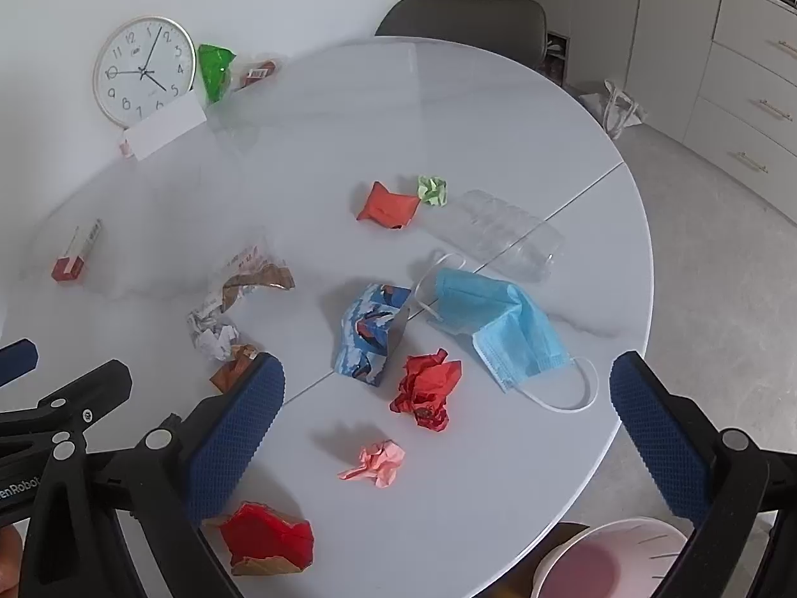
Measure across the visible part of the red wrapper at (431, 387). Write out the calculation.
Physical size ≈ 4.1 cm
Opposite edges: (402, 377), (449, 394)
Size in pixels = √((449 - 402)² + (394 - 377)²) = 50 px
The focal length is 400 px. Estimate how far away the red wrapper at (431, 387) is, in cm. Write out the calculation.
Distance = focal length × physical size / size in pixels = 400 × 4.1 / 50 = 32.8 cm
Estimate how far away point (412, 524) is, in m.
0.265
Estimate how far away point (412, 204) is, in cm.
47.2
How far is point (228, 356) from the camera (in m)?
0.360
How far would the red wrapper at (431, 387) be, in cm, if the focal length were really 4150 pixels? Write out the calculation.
Distance = focal length × physical size / size in pixels = 4150 × 4.1 / 50 = 340.3 cm
